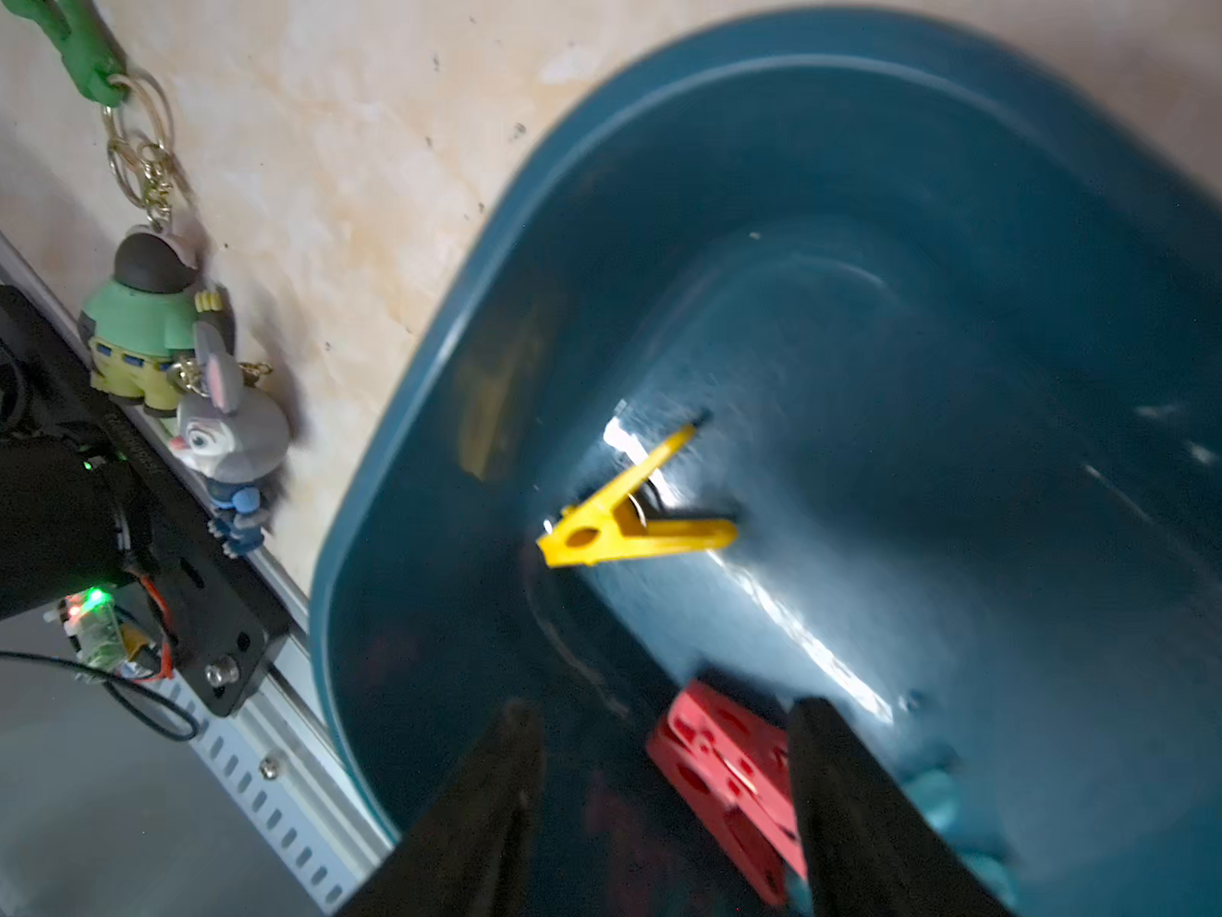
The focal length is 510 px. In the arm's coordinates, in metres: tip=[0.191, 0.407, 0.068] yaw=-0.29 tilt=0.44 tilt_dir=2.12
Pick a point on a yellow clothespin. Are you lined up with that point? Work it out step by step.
Yellow clothespin: at (600, 533)
Spot straight below the gripper: (720, 614)
Offset right in the picture ≈ -0.030 m
Offset up in the picture ≈ 0.023 m
Picture right, in the arm's axes = (cos(yaw), sin(yaw)) = (cos(-0.29), sin(-0.29)) = (0.958, -0.286)
Picture up, in the arm's axes = (-sin(yaw), cos(yaw)) = (0.286, 0.958)
Move = offset right · picture right + offset up · picture up = -0.030 · (0.958, -0.286) + 0.023 · (0.286, 0.958) = (-0.022, 0.031) m
New position = tip + move = (0.191, 0.407) + (-0.022, 0.031) = (0.169, 0.438) m
Length of the move = √((-0.022)² + 0.031²) = 0.038 m
Lined up (within 0.02 m)? 0.038 ≥ 0.02, so no
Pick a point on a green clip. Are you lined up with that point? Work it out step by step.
Green clip: at (81, 46)
Spot straight below the gripper: (720, 614)
Offset right in the picture ≈ -0.228 m
Offset up in the picture ≈ 0.165 m
Picture right, in the arm's axes = (cos(yaw), sin(yaw)) = (cos(-0.29), sin(-0.29)) = (0.958, -0.286)
Picture up, in the arm's axes = (-sin(yaw), cos(yaw)) = (0.286, 0.958)
Move = offset right · picture right + offset up · picture up = -0.228 · (0.958, -0.286) + 0.165 · (0.286, 0.958) = (-0.171, 0.223) m
New position = tip + move = (0.191, 0.407) + (-0.171, 0.223) = (0.020, 0.630) m
Length of the move = √((-0.171)² + 0.223²) = 0.281 m
Lined up (within 0.02 m)? 0.281 ≥ 0.02, so no
